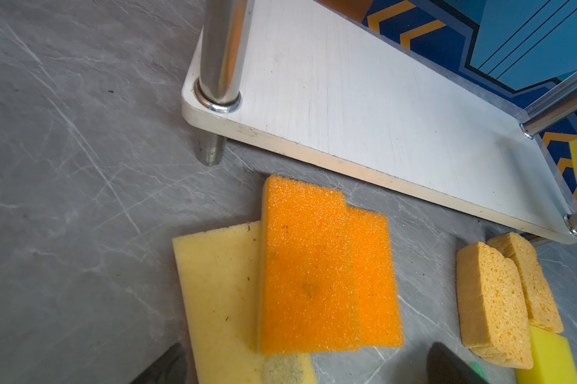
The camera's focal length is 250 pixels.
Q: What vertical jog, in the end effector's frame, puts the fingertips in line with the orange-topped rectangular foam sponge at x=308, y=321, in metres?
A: 0.040 metres down.
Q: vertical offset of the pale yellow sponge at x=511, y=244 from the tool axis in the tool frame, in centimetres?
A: 8.6 centimetres down.
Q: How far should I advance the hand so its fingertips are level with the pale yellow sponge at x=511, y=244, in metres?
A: 0.207 metres.
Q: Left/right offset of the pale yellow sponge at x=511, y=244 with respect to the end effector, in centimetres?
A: 26.5 centimetres to the right.
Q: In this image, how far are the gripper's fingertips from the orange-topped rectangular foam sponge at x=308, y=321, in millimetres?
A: 66 millimetres.
